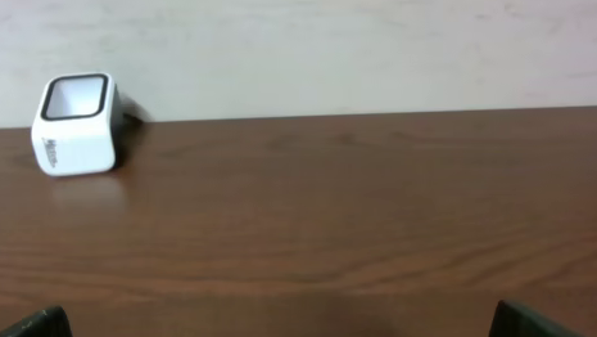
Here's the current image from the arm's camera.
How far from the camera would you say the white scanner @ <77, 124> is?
roughly 457 millimeters
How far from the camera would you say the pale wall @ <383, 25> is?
roughly 569 millimeters
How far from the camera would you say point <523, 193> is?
roughly 440 millimeters
